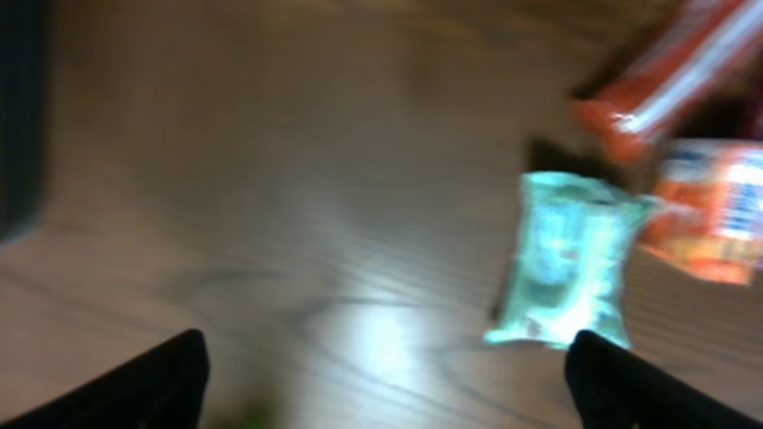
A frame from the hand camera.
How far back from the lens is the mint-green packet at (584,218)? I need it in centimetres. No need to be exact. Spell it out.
twenty-one centimetres
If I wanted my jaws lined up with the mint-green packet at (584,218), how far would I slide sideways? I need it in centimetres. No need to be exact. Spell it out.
eleven centimetres to the right
